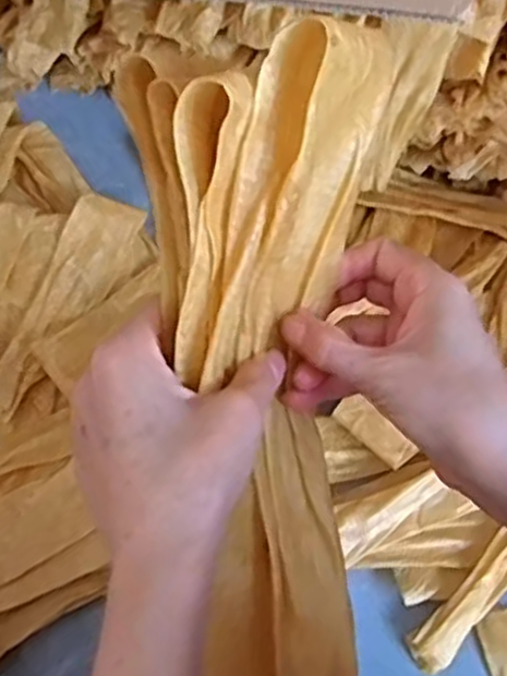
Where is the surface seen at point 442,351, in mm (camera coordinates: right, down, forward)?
(78, 5, 324)

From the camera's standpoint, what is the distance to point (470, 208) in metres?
1.002

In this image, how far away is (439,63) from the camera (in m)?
0.802

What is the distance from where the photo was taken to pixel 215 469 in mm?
289

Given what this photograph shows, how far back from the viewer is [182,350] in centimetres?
31.8

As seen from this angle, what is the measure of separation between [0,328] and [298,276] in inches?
24.74

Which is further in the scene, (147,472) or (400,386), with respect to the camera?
(400,386)

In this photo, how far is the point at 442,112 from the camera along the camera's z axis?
92.3 centimetres

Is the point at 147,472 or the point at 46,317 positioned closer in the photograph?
the point at 147,472

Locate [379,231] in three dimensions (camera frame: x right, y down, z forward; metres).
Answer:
(0.165, -0.139, 1.015)

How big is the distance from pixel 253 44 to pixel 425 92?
19.3 cm

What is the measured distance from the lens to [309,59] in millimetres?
283

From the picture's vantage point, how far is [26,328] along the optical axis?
2.950 feet

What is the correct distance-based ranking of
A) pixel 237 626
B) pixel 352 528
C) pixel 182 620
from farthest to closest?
pixel 352 528 → pixel 237 626 → pixel 182 620

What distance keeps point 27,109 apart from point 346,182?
0.917 meters

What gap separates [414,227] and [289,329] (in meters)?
0.691

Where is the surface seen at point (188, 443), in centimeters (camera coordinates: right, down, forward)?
(-2.4, 3.9, 29.0)

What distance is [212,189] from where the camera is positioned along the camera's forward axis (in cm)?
29.7

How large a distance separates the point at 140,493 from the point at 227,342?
7.1 centimetres

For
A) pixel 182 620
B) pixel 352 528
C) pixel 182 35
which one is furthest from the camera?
pixel 182 35

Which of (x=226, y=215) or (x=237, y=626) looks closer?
(x=226, y=215)

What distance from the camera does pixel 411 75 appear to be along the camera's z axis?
818 millimetres

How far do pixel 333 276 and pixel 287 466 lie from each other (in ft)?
0.312
